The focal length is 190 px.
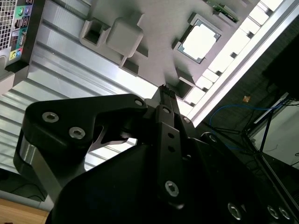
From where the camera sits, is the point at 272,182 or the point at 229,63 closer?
the point at 229,63

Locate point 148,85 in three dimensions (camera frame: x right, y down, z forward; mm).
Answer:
(-1, -48, 356)

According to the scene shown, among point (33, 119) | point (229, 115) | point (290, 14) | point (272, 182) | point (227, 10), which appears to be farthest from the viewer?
point (229, 115)

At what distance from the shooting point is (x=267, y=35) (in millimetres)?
307

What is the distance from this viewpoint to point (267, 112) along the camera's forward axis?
1071 millimetres

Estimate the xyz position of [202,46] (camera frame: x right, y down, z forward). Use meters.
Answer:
(0.086, -0.104, 0.297)

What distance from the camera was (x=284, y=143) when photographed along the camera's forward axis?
1.325 m

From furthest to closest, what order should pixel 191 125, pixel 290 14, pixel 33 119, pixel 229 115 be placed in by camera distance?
pixel 229 115 > pixel 290 14 > pixel 191 125 > pixel 33 119

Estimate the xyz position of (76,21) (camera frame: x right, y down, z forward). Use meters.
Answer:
(-0.118, -0.145, 0.296)

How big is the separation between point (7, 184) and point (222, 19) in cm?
169.2

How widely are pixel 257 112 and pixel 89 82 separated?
1289mm

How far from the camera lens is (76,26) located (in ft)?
0.986

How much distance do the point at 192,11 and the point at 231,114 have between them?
116.5 centimetres

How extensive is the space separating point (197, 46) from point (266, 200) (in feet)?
0.856

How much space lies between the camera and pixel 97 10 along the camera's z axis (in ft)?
0.930

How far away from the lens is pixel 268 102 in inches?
48.97

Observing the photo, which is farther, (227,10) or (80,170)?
(227,10)

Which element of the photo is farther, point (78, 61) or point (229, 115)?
point (229, 115)

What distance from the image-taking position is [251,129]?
126.3cm

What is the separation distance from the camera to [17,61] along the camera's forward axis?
30.5 centimetres

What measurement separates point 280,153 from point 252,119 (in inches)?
14.36

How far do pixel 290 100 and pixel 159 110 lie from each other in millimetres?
1299

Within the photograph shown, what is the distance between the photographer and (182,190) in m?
0.068
